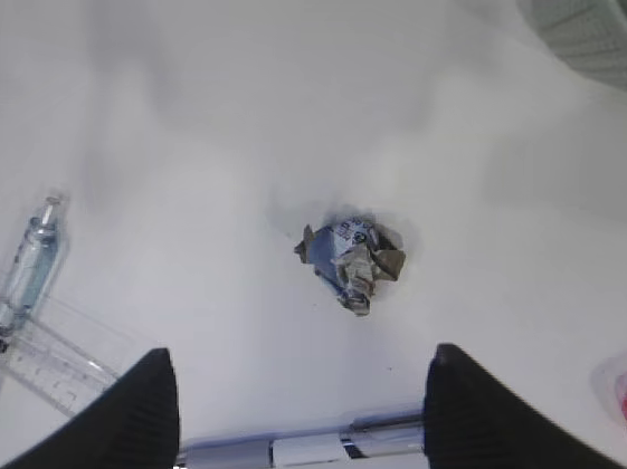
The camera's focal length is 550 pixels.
### Should the hand be moved left or right to match up with the paper seen at (351, 260)? Return JSON.
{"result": "right"}

### Do you know how far the fingertips are from the silver pen seen at (291, 452) (centimeters)? Return JSON.
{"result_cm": 13.5}

### Advance the TCP 4 cm along its approach direction: would it remain short of the paper seen at (351, 260)? Return JSON.
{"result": true}

